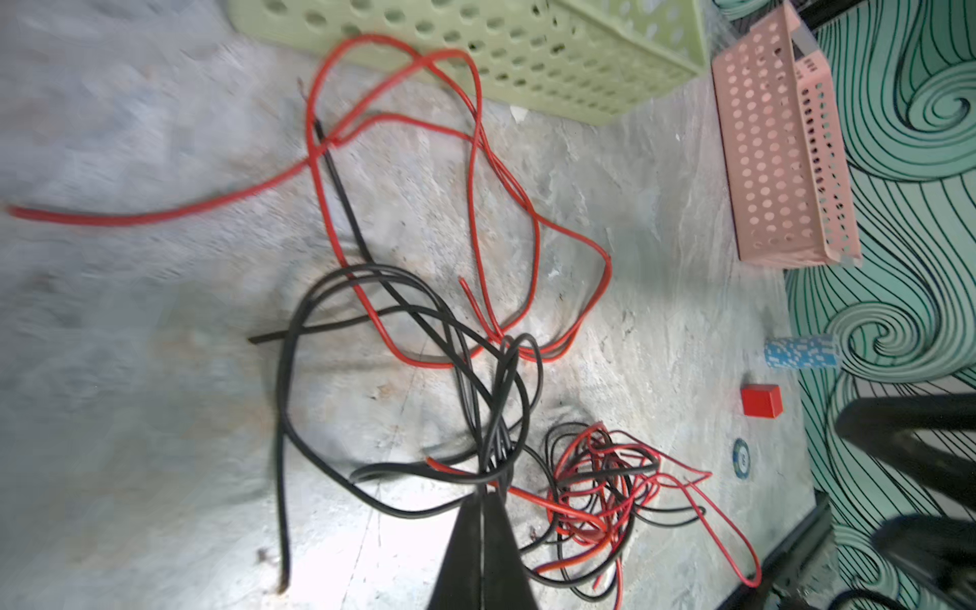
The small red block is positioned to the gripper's right.
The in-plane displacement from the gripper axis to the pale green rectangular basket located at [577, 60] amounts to 5.6 cm right and 12.0 cm up.
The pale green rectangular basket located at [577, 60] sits 21.9 cm from the gripper's fingertips.
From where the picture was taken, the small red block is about 39.2 cm away.
